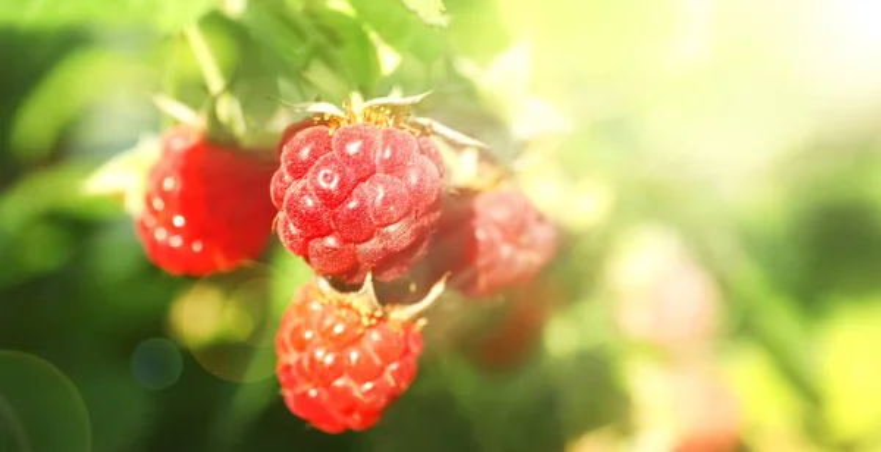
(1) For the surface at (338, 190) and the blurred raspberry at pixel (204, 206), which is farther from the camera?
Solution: The blurred raspberry at pixel (204, 206).
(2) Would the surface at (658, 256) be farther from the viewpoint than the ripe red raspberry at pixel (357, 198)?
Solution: Yep.
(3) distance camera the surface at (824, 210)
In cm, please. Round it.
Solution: ~25 cm.
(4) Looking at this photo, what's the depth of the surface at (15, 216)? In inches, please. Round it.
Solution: ~11 in.
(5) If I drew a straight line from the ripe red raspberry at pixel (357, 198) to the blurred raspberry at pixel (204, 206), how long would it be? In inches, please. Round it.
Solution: ~2 in.
